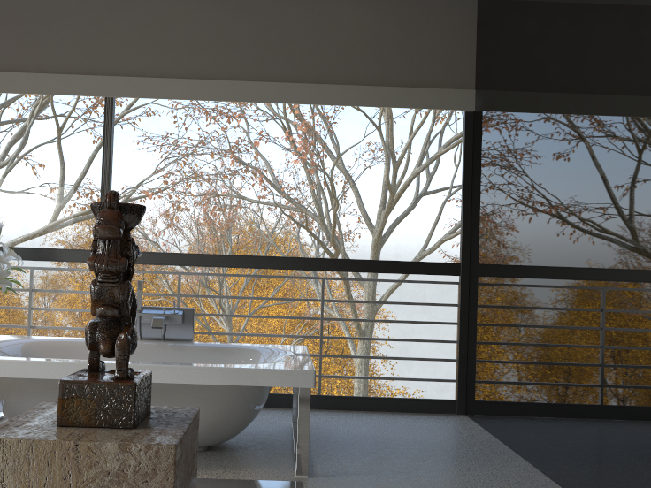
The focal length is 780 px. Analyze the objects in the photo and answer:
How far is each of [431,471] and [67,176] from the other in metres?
4.95

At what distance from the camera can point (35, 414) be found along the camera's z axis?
130 cm

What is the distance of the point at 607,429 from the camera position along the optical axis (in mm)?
3244

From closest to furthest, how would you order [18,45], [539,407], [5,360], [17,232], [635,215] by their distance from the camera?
[635,215] → [5,360] → [539,407] → [18,45] → [17,232]

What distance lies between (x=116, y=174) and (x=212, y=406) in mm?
4009

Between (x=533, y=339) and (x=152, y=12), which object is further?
(x=152, y=12)

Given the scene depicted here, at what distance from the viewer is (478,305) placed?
212 inches

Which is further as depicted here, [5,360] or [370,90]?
[370,90]

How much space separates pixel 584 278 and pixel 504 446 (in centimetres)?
149

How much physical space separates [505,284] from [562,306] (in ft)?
3.16

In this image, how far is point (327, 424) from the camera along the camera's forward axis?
5032 mm

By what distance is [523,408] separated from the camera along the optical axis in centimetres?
434

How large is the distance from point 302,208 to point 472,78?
13541 mm

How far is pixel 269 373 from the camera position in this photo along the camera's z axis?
368 centimetres

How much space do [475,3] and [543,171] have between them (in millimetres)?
2094

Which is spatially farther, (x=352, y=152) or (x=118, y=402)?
(x=352, y=152)

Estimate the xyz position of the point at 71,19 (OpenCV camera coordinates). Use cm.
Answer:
(-183, -162, 557)

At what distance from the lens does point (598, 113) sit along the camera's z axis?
11.4 feet

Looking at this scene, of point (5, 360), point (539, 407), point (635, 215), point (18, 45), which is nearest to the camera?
point (635, 215)

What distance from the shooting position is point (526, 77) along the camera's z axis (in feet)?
14.8

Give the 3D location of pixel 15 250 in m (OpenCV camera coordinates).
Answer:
(-2.22, 0.05, 5.52)

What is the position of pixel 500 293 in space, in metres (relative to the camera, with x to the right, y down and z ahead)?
(1.07, 0.31, 4.87)

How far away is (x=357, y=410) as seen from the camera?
5.61m
